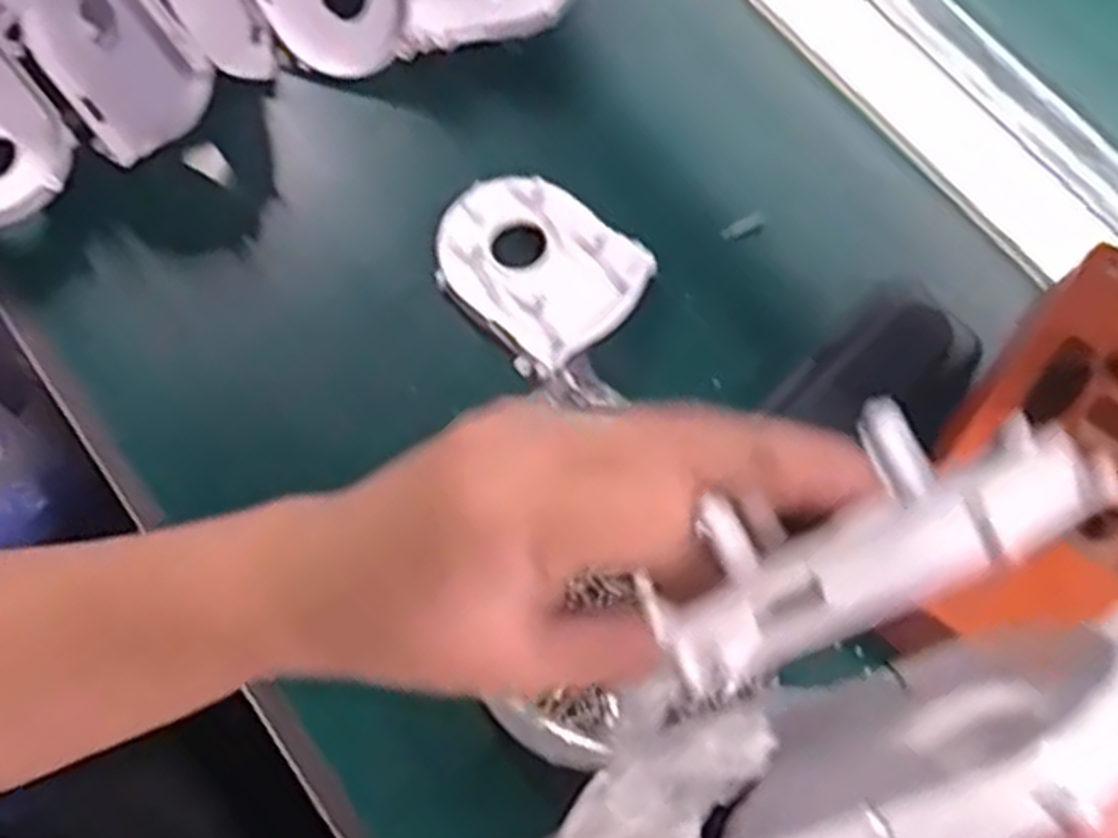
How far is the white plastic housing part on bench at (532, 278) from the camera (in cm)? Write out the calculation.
Edge pixels: (468, 187), (609, 336)
True size ≈ 8.3 cm
Apparent size = √((609 − 468)² + (336 − 187)²) = 205 px
Focal length ≈ 1090 px
Depth = focal length × true size / apparent size = 1090 × 8.3 / 205 = 44.1 cm
